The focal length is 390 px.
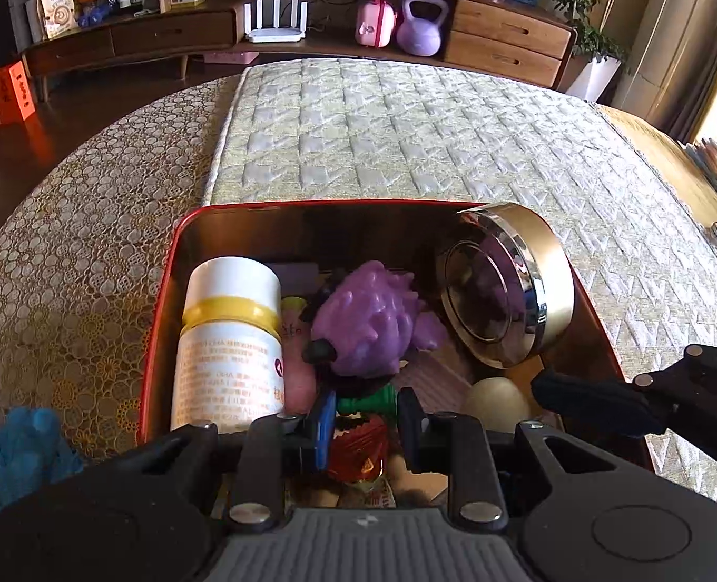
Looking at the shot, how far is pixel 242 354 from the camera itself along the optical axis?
0.453 feet

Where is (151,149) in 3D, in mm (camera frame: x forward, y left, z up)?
(307, 188, 130)

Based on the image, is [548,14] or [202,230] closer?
[202,230]

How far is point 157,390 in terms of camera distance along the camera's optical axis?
123mm

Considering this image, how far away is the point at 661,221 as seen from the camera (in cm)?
32.6

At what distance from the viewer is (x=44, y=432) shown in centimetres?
12.3

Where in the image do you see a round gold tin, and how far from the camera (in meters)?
(507, 284), 0.150 meters

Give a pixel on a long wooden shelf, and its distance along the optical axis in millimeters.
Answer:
(317, 31), 1452 millimeters

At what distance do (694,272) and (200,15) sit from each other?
1691 millimetres

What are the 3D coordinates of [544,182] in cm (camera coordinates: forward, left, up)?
(32.4, -17.0, 10.1)

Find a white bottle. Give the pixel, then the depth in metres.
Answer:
[225,352], 0.136 metres

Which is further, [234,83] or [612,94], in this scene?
[612,94]

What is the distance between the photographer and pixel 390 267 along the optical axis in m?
0.211

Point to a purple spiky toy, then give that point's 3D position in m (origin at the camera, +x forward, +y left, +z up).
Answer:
(365, 326), at (0.153, -0.003, -0.014)

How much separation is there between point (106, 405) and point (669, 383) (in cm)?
25.0

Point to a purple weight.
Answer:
(420, 26)

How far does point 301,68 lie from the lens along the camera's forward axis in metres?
0.391

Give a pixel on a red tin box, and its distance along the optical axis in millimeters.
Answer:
(159, 321), 132 millimeters

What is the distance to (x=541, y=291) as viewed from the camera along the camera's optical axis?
14.0 centimetres

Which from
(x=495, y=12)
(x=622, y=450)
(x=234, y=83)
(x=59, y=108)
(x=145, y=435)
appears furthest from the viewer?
(x=59, y=108)

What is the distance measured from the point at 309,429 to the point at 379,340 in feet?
0.200

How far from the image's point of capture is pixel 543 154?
14.06 inches

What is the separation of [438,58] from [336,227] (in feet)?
5.001
